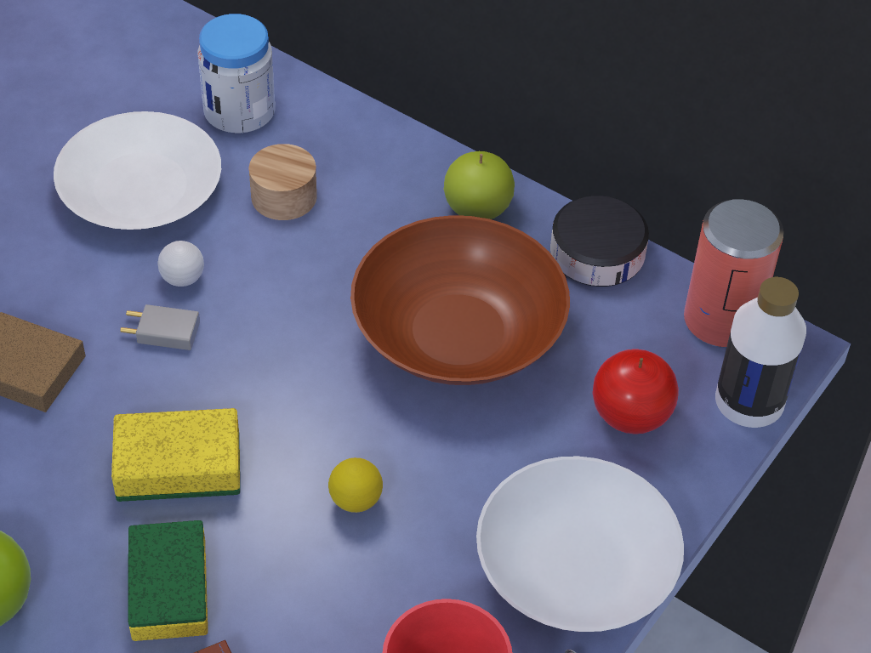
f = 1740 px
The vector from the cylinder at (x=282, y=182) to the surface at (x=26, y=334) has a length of 0.27 m.
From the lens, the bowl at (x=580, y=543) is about 1.36 m away.
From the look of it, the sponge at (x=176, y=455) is 1.37 m from the camera.
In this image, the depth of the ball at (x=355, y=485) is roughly 1.35 m.
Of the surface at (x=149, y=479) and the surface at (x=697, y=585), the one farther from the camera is the surface at (x=697, y=585).
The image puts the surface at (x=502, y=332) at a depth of 1.50 m.
